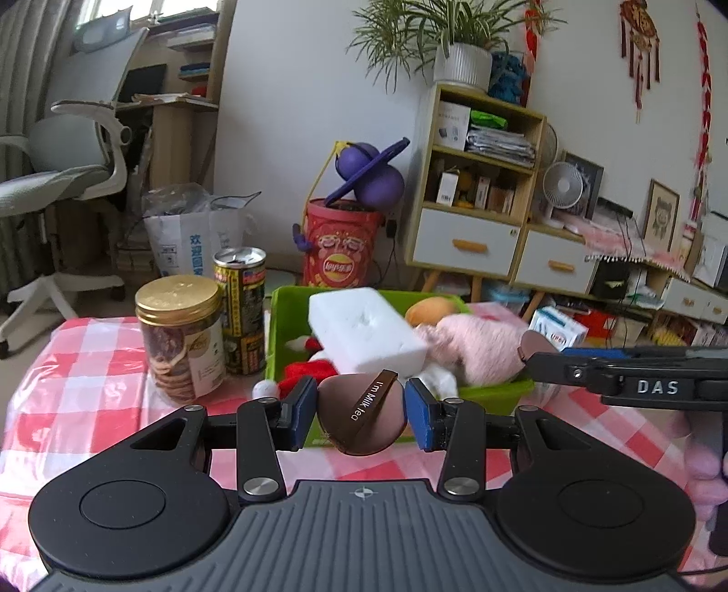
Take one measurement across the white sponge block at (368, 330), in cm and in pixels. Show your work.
Real size ≈ 9.3 cm
Opposite edges: (311, 328), (414, 333)
Apparent size = sqrt((414 - 311)^2 + (333 - 328)^2) = 103 px
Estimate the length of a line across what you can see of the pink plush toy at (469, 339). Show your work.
Real size ≈ 6.3 cm
Opposite edges: (469, 314), (469, 384)
Apparent size = 384 - 314 = 70 px
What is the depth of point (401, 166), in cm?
120.4
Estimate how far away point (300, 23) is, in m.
0.958
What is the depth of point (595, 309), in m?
1.220
